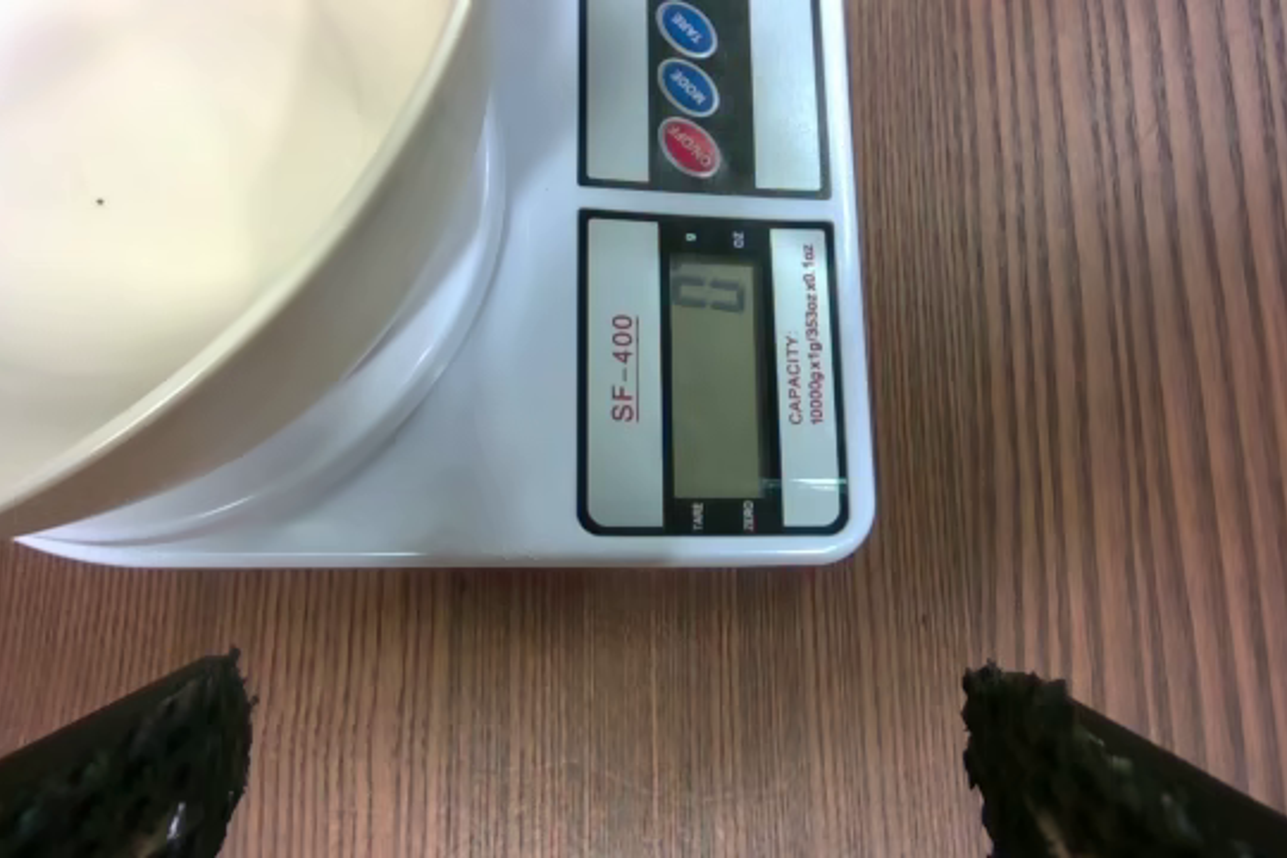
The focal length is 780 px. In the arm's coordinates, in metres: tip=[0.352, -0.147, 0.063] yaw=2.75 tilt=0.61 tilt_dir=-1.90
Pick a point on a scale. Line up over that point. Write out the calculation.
Scale: pixel (458, 487)
Where the gripper would land: (634, 637)
Error right in the image ≈ -0.035 m
Error up in the image ≈ 0.031 m
Image right, in the arm's axes = (cos(yaw), sin(yaw)) = (cos(2.75), sin(2.75)) = (-0.924, 0.382)
Image up, in the arm's axes = (-sin(yaw), cos(yaw)) = (-0.382, -0.924)
Move = error right × image right + error up × image up = -0.035 × (-0.924, 0.382) + 0.031 × (-0.382, -0.924) = (0.020, -0.042) m
Target = tip + move = (0.352, -0.147) + (0.020, -0.042) = (0.372, -0.189) m
Distance to move = √(0.020² + (-0.042)²) = 0.047 m
Already lined up (within 0.02 m)? 0.047 ≥ 0.02, so no
